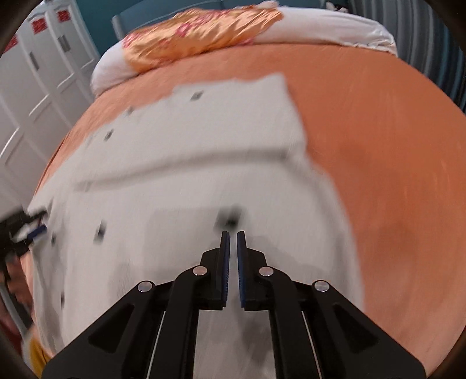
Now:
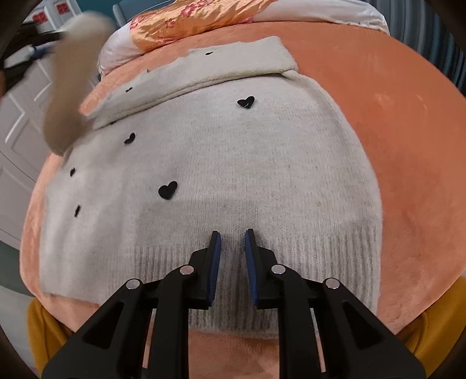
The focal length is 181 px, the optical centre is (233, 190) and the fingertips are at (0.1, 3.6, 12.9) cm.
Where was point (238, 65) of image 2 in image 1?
[228, 129]
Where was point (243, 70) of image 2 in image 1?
[232, 145]
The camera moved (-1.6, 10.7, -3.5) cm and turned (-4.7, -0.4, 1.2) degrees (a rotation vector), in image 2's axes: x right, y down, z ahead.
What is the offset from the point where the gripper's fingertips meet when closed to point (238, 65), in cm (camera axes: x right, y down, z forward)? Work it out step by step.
Same point in image 1: (228, 129)
Lens distortion: too large to triangulate
Estimated depth ≈ 22.3 cm
Right of the camera ≈ 0.7 cm
Down from the camera ≈ -18.7 cm
From the fingertips = (right, down, depth) − fingertips = (0.7, -18.7, 22.3) − (0.1, 3.6, 12.9) = (0.6, -22.3, 9.4) cm
Would the fingertips close on that exact spot? no
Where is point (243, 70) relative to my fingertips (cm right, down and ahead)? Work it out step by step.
Same point in image 1: (232, 145)
Lens distortion: too large to triangulate
Estimated depth ≈ 21.1 cm
Right of the camera ≈ 1.3 cm
Down from the camera ≈ -16.6 cm
From the fingertips = (right, down, depth) − fingertips = (1.3, -16.6, 21.1) − (0.1, 3.6, 12.9) = (1.2, -20.2, 8.2) cm
Would the fingertips close on that exact spot? no
